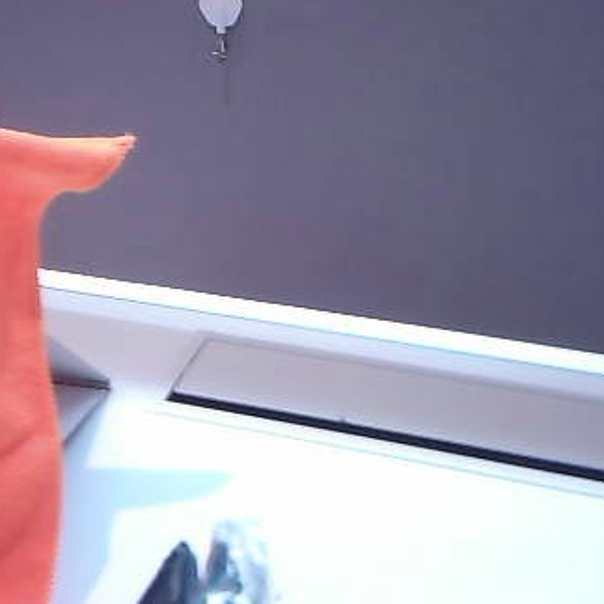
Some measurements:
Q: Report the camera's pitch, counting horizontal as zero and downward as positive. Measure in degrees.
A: 27
